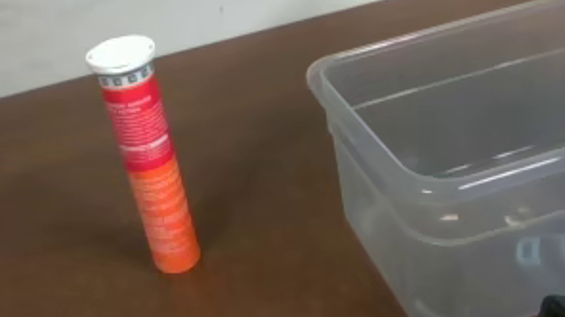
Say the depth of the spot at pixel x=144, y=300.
0.347 metres.
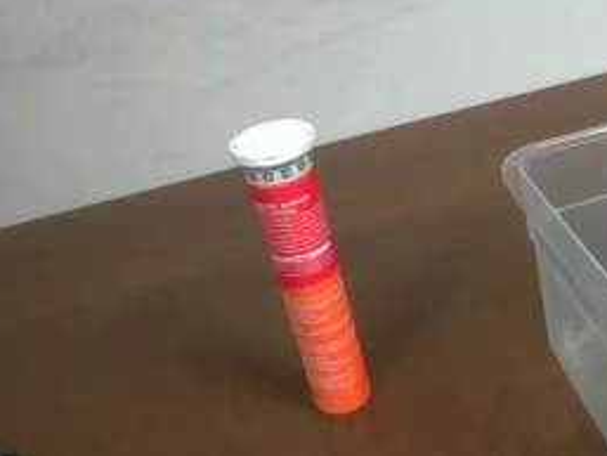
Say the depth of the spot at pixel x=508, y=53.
0.626 metres.
